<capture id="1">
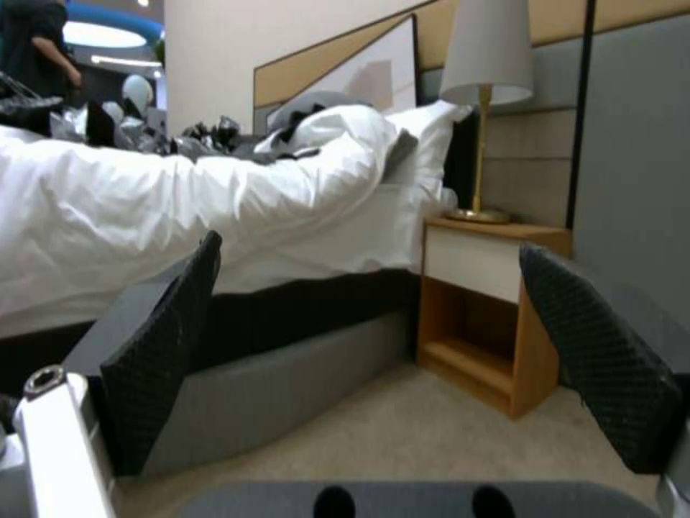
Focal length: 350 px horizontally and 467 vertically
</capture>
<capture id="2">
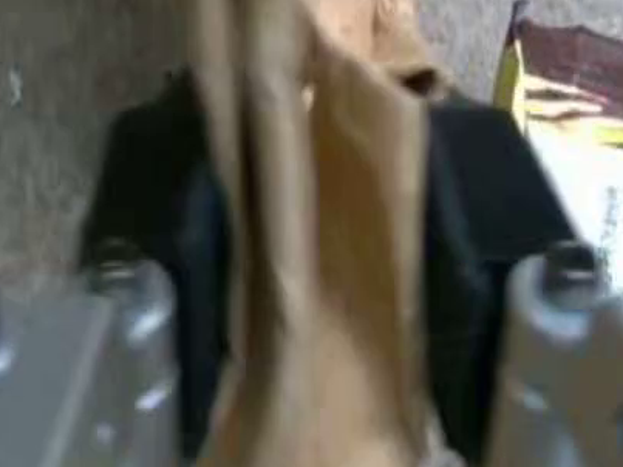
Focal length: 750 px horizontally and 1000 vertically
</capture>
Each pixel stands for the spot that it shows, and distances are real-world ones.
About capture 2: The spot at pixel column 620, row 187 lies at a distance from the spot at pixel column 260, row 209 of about 0.081 meters.
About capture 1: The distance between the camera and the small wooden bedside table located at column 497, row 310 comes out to 1.342 meters.
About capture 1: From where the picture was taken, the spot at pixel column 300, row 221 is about 0.844 meters away.
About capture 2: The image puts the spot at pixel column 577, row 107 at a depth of 0.154 meters.
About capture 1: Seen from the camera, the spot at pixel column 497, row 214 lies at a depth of 1.171 meters.
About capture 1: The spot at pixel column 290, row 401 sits 0.908 meters from the camera.
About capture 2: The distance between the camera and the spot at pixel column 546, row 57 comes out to 0.158 meters.
